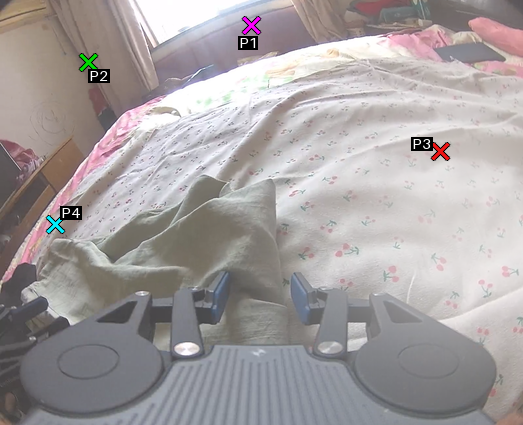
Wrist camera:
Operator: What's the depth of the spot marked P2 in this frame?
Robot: 155.6 cm
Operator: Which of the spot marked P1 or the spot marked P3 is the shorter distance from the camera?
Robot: the spot marked P3
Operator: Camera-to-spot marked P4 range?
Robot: 45.2 cm
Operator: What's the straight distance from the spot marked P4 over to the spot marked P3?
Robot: 74.6 cm
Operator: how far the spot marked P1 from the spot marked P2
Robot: 158.1 cm
